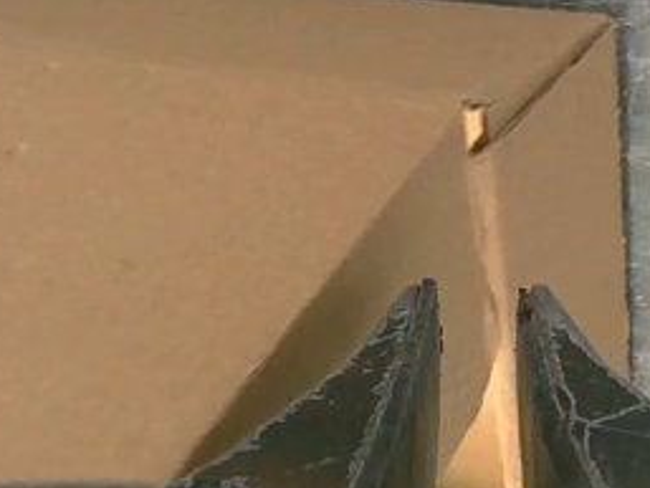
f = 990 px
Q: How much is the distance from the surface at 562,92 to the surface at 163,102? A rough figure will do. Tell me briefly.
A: 8 cm
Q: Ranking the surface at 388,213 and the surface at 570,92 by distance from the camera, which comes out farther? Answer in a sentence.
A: The farther one is the surface at 570,92.
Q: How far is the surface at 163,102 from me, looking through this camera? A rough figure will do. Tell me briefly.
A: 20 cm from the camera.
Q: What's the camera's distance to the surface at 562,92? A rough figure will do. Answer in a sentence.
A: The camera is 20 cm from the surface at 562,92.
